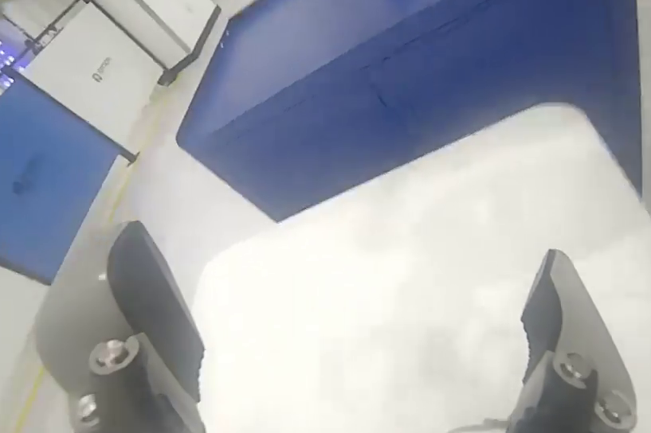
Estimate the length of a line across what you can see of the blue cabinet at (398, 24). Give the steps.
Physical size ≈ 70.2 cm
Endpoints: (219, 40), (635, 5)
Size in the image = sqrt((635 - 219)^2 + (40 - 5)^2) = 417 px
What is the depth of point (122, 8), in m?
3.28
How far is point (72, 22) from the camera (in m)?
3.00
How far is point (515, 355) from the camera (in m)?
0.31
